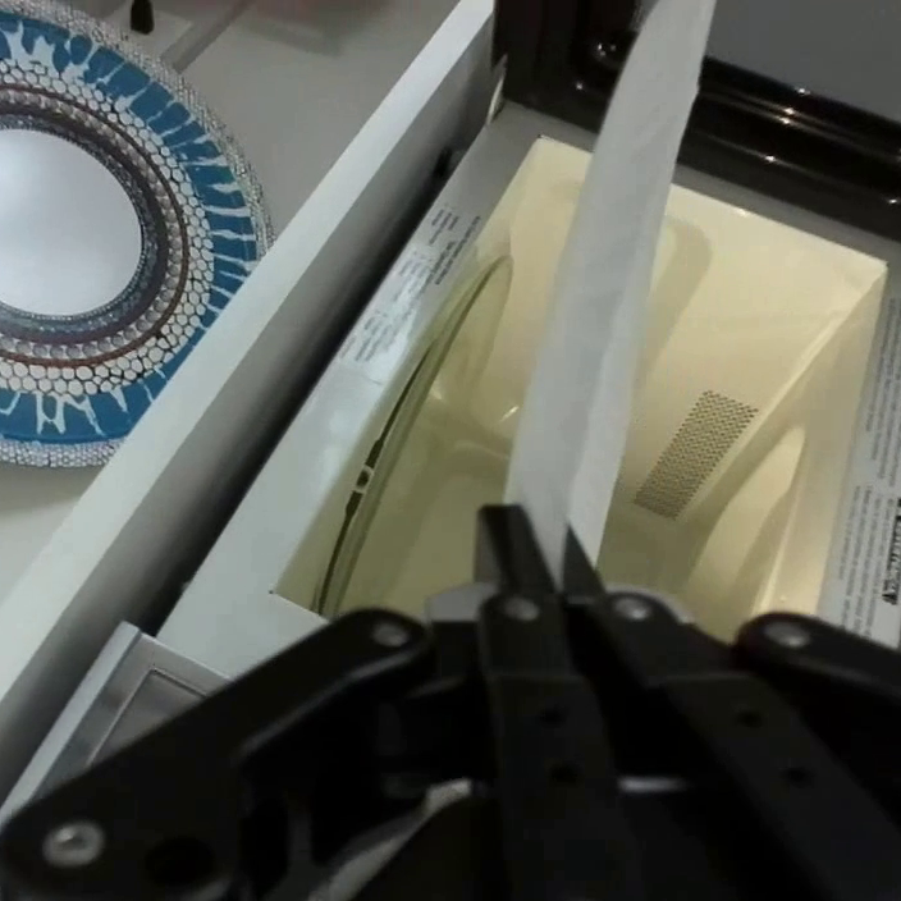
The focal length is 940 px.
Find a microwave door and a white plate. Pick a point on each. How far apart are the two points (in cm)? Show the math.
Microwave door: at (800, 168), depth ≈ 46.7 cm
White plate: at (603, 295), depth ≈ 16.8 cm
Difference in the image plane ≈ 21.5 cm
Depth difference = 46.7 - 16.8 = 29.9 cm
Distance = √(difference in the image plane² + depth difference²) = √(21.5² + 29.9²) = 36.8 cm
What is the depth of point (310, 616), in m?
0.347
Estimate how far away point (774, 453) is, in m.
0.557
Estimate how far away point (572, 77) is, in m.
0.479
